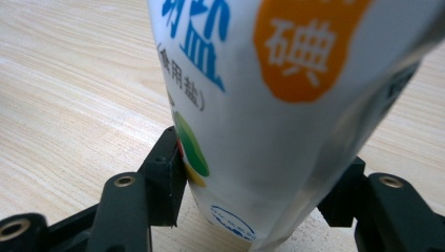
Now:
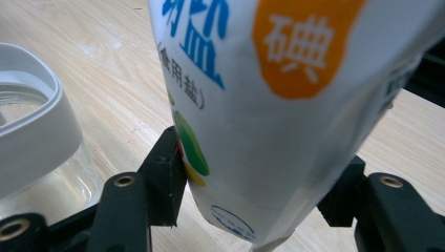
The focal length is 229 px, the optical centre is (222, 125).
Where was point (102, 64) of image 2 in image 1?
out of view
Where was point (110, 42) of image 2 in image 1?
out of view
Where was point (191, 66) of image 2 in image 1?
moved
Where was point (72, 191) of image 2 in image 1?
out of view
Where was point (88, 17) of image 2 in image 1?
out of view
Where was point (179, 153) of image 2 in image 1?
on the gripper
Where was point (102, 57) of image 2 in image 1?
out of view
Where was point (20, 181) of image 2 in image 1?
out of view
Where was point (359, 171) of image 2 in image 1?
on the gripper
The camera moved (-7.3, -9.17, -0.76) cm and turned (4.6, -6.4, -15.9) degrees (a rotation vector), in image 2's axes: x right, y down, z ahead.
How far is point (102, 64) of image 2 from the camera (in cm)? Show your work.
Match in image 1: out of view, so can't triangulate
Depth by eye ~ 29.8 cm
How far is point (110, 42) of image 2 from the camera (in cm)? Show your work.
Match in image 1: out of view, so can't triangulate
Depth by eye ~ 33.8 cm
